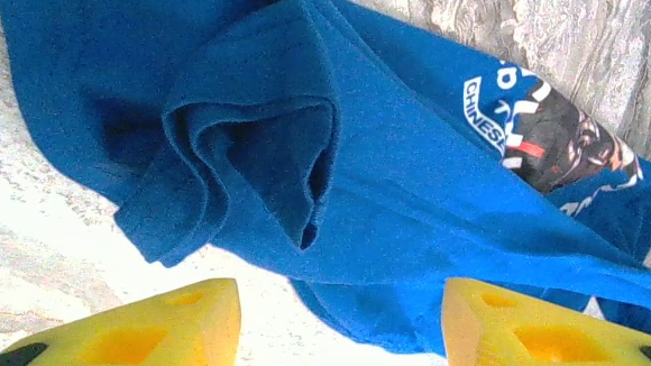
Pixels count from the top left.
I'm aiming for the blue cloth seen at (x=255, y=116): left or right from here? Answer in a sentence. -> Relative to the end effector, the blue cloth seen at (x=255, y=116) falls on the left.
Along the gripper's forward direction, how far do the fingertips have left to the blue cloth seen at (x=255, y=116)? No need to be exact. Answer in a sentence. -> The blue cloth seen at (x=255, y=116) lies ahead of the gripper tips, along the gripper axis, by 3 cm.
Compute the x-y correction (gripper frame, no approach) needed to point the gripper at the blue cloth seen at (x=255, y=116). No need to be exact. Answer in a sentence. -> In the tool frame, pointing the fingers straight at the blue cloth seen at (x=255, y=116) calls for a shift of 2 cm left and 3 cm up.
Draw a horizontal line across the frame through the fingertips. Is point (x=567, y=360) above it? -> No.
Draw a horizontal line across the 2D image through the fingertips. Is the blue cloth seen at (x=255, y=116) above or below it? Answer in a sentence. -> In the 2D image, the blue cloth seen at (x=255, y=116) is above the fingertips.
